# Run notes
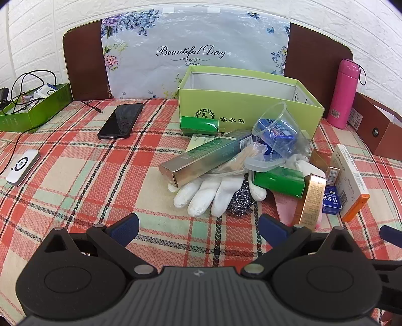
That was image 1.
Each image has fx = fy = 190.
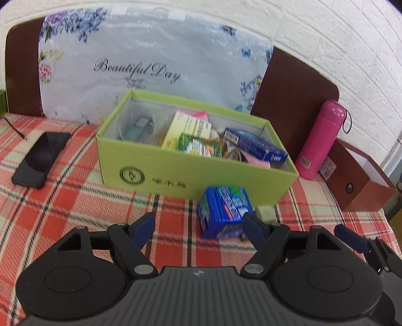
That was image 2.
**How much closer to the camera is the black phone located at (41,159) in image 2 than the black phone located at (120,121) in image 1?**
14.1 cm

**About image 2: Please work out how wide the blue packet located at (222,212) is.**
7.2 cm

